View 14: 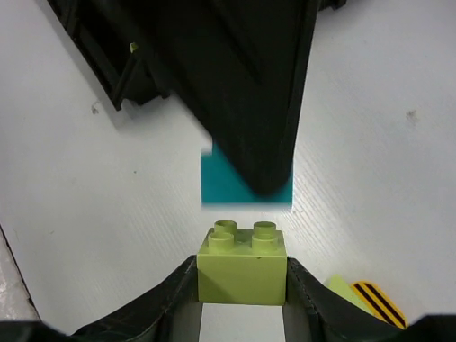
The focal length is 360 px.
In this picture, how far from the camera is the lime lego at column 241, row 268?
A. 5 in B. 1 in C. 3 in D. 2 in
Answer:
A. 5 in
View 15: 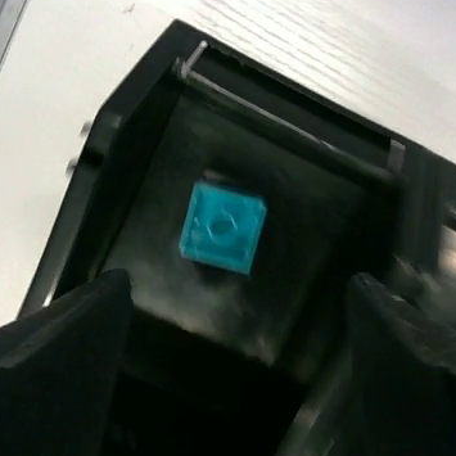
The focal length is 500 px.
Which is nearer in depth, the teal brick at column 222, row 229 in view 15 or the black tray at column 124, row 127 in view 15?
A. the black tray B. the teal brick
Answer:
A. the black tray
